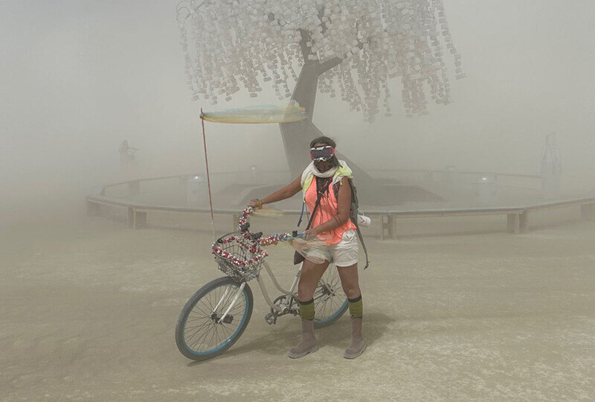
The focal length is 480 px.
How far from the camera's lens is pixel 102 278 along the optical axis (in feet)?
16.1

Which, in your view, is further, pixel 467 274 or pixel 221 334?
pixel 467 274

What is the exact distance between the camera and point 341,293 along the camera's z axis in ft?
12.5

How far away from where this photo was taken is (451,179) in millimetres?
12828

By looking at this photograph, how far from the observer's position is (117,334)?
10.9 feet

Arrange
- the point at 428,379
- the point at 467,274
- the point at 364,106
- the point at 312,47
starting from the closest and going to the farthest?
the point at 428,379
the point at 467,274
the point at 312,47
the point at 364,106

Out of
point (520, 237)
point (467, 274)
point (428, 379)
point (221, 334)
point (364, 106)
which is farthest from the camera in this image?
point (364, 106)

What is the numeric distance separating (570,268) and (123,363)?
4.41m

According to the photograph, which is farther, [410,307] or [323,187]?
[410,307]

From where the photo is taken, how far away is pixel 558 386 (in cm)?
247

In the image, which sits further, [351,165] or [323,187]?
[351,165]

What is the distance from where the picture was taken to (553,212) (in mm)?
9406

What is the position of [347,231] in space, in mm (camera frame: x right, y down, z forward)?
(296, 182, 2844)

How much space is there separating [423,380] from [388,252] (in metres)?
3.38

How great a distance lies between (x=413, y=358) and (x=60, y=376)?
6.63 feet

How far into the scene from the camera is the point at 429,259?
551 cm

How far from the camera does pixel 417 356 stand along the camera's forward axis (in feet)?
9.41

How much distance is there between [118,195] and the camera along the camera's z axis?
44.5ft

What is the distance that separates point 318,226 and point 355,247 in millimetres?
301

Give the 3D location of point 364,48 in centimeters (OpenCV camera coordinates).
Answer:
(129, -293, 923)

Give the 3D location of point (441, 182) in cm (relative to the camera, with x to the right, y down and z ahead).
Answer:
(396, -50, 1326)

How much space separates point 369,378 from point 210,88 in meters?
7.81

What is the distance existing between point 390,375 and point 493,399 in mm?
529
